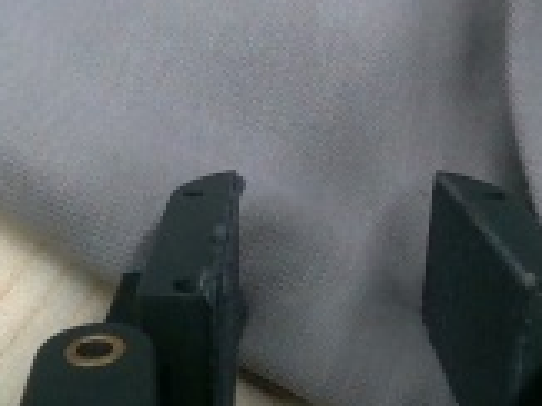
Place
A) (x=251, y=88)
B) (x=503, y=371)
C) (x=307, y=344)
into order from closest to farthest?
(x=503, y=371) → (x=307, y=344) → (x=251, y=88)

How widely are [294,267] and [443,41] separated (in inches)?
2.04

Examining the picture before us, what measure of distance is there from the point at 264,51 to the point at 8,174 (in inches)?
1.78

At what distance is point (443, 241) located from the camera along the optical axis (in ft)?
0.302

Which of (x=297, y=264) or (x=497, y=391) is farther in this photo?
(x=297, y=264)

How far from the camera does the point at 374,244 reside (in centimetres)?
10.2

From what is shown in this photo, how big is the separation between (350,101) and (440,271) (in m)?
0.035

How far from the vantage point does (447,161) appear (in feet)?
0.362

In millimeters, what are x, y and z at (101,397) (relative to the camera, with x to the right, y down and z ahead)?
(-14, 16, 61)

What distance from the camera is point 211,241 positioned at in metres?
0.080

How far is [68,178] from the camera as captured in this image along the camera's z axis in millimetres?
104

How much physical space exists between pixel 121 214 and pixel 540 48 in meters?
0.075

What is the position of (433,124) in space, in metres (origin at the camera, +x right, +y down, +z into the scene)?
(0.026, -0.012, 0.114)

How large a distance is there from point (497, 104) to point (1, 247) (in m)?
0.082

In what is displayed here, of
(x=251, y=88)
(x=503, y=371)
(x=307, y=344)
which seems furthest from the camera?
(x=251, y=88)

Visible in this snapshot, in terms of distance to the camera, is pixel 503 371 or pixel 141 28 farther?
pixel 141 28

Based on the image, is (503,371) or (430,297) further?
(430,297)

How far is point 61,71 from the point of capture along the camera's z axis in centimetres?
11.7

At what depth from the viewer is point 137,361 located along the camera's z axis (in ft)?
0.214

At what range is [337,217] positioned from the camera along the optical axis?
4.06 inches

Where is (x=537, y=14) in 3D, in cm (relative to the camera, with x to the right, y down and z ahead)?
(4.6, -3.3, 12.4)

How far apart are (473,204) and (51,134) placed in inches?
2.45

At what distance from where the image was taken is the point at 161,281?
7.2 centimetres
